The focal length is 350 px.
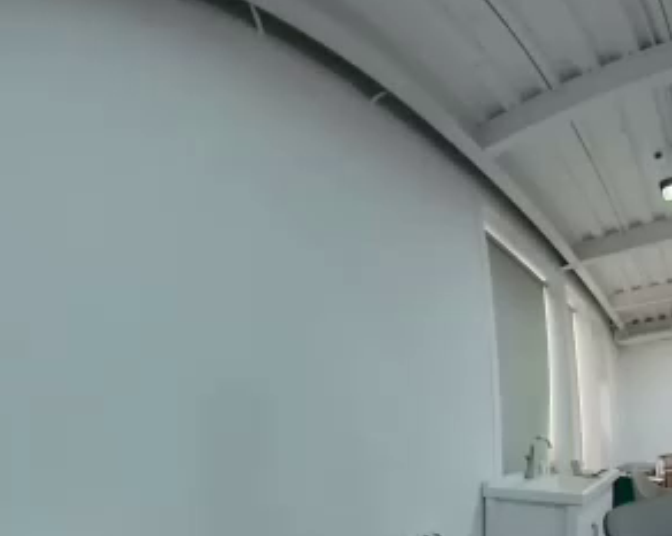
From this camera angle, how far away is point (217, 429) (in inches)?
31.50

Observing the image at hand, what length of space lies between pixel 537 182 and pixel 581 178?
347 mm

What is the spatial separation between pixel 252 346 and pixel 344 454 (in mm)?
453

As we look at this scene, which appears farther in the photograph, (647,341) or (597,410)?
(647,341)

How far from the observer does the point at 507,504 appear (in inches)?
47.97

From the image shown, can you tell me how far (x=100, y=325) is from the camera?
2.448ft

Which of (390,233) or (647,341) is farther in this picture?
(647,341)

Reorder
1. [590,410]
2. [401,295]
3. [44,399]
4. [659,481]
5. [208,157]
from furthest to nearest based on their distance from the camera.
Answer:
[590,410], [659,481], [401,295], [208,157], [44,399]

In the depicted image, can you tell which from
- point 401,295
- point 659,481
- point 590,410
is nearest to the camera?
point 401,295

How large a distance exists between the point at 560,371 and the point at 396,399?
2498mm

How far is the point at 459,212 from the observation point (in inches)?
80.60

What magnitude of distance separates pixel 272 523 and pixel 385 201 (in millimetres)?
1355

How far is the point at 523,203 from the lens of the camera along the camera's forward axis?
8.234 feet

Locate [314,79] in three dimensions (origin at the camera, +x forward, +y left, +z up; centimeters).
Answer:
(163.5, 10.5, 87.0)

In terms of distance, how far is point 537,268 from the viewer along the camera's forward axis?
3027 mm

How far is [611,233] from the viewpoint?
301.8cm

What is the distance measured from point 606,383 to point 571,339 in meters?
1.601

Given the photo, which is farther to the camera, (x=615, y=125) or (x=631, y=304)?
(x=631, y=304)

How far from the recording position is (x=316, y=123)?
59.53 inches

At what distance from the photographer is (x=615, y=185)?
7.994 ft

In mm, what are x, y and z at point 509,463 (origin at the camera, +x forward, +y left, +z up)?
(1884, -1179, -1241)

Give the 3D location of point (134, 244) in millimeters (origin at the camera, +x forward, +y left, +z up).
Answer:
(876, 515, 83)

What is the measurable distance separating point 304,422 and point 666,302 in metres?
5.527
